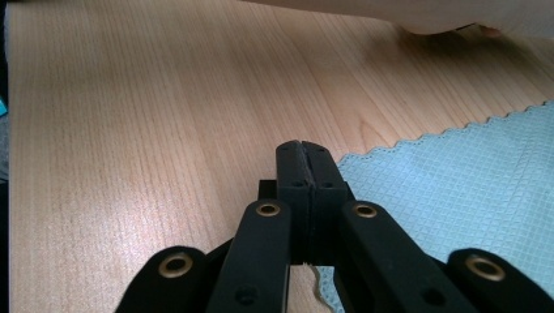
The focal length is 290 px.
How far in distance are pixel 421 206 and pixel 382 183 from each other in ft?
0.059

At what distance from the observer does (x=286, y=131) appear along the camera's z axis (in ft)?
0.408

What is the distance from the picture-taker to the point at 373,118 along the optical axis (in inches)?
5.27

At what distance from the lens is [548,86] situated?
6.32 inches

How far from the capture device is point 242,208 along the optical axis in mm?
106

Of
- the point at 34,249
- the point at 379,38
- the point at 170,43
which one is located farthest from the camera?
the point at 379,38

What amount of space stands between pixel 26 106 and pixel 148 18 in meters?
0.069

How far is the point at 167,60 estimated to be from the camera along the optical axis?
134mm

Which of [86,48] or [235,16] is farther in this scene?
[235,16]

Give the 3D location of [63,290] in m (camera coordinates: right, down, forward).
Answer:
(-0.066, 0.042, 0.087)

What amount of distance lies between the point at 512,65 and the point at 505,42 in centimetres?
2.0

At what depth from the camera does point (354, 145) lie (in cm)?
12.5

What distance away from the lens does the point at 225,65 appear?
0.137 m

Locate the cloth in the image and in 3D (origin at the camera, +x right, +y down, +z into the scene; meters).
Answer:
[459, 189], at (0.079, 0.014, 0.122)

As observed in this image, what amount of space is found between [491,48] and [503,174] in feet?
0.291

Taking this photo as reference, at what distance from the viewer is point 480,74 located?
158mm

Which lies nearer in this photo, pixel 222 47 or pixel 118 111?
pixel 118 111

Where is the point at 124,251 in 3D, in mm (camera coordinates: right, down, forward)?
(-51, 32, 95)
